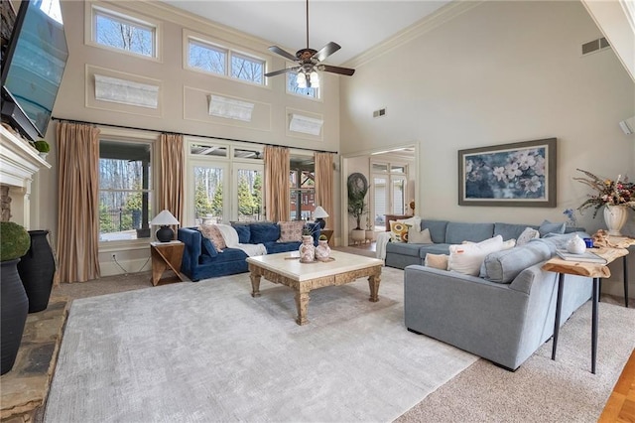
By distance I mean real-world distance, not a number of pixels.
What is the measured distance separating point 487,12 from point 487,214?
326 centimetres

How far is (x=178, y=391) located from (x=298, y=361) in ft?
2.63

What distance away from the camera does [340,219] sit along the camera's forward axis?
7910 millimetres

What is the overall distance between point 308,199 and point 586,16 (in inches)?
222

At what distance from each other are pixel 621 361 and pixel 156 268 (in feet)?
16.6

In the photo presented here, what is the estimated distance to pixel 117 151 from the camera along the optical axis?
515 cm

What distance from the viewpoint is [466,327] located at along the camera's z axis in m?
2.30

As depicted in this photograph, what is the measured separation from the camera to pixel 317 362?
221cm

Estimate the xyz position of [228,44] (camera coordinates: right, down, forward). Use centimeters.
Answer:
(-177, -333, 603)

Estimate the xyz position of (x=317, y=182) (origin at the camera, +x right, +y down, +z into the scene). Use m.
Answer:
(-0.01, -0.71, 7.37)

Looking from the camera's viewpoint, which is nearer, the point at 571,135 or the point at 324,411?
the point at 324,411

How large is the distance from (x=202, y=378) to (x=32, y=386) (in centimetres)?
87

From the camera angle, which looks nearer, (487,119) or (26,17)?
(26,17)

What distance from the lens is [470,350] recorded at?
2293 mm

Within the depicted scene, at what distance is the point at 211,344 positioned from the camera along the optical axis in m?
2.52

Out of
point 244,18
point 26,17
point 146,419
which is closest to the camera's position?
point 146,419

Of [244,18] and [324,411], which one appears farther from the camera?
[244,18]

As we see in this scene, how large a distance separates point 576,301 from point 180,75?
21.6 feet

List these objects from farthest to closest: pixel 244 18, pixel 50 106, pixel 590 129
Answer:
1. pixel 244 18
2. pixel 590 129
3. pixel 50 106

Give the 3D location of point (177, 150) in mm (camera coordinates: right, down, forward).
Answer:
(-2503, -1088, 5395)

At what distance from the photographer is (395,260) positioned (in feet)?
17.4

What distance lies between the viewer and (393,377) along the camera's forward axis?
2.02 meters

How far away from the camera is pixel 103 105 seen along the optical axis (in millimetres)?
4855
